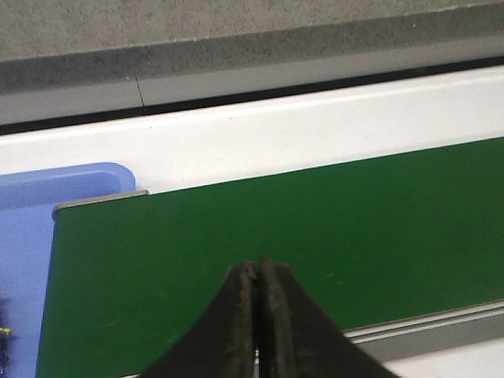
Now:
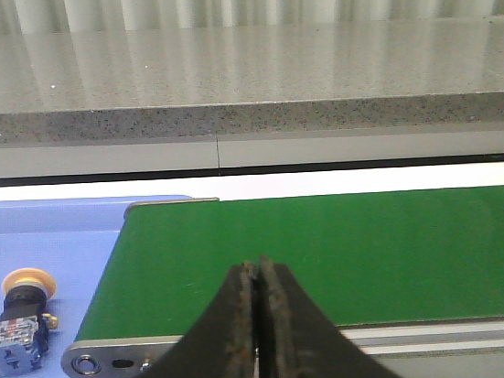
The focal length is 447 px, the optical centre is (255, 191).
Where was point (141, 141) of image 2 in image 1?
[50, 89]
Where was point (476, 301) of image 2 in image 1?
[378, 307]
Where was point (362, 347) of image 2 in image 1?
hidden
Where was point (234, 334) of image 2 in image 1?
on the gripper
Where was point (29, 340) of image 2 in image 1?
out of view
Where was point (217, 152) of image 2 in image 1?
[138, 91]
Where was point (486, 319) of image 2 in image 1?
[384, 325]
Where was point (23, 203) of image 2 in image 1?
out of view
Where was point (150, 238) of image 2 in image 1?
[85, 254]
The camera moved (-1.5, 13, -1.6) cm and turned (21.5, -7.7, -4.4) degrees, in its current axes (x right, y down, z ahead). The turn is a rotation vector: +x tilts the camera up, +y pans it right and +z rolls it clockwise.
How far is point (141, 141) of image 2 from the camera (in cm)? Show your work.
Same point in image 1: (50, 89)
Lens distortion: small
Without the rotation = (50, 89) rotated by (-21.5, 7.7, 4.4) degrees = (124, 248)
Parallax in y = 248 - 141 = 107 px
Pixels from centre = 248 - 191 = 57 px
Depth = (focal length * move down - pixels from centre * move ahead) / parallax = (447 * 13 - 57 * (-1.6)) / 107 = (5811 - (-91.2)) / 107 = 5902.2 / 107 = 55.2 cm
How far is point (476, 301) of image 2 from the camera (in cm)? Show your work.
Same point in image 1: (378, 307)
Lens distortion: small
Without the rotation = (378, 307) rotated by (-21.5, 7.7, 4.4) degrees = (461, 545)
Parallax in y = 545 - 301 = 244 px
Pixels from centre = 545 - 191 = 354 px
Depth = (focal length * move down - pixels from centre * move ahead) / parallax = (447 * 13 - 354 * (-1.6)) / 244 = (5811 - (-566.4)) / 244 = 6377.4 / 244 = 26.1 cm
